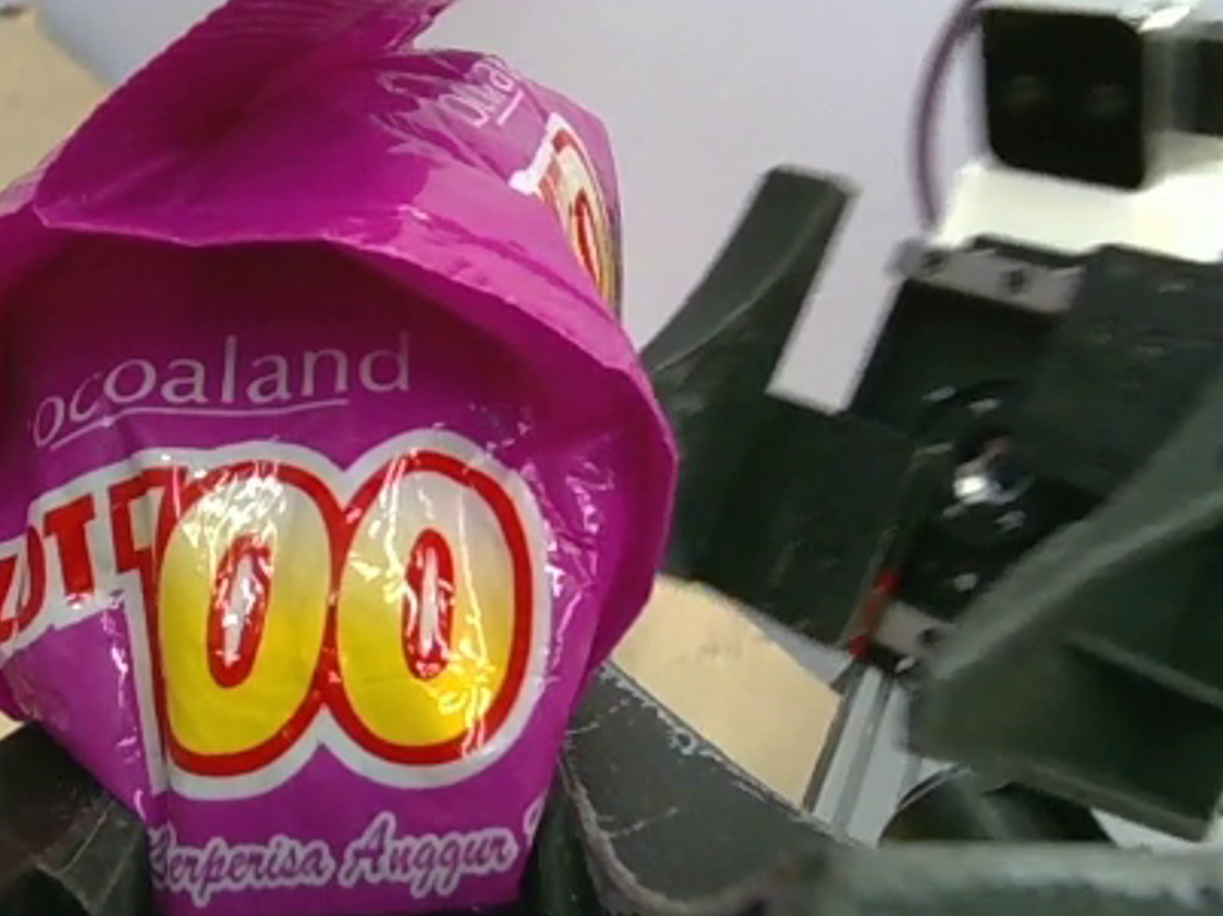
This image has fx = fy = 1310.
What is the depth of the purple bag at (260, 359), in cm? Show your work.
Actual size ≈ 4.8 cm
Opposite edges: (67, 141), (570, 708)
Size in the image = √((570 - 67)² + (708 - 141)²) = 758 px
Depth = focal length × actual size / size in the image = 1310 × 4.8 / 758 = 8.3 cm
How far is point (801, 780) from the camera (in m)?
0.69
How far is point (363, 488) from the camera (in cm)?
7.8
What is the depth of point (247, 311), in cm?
8.2
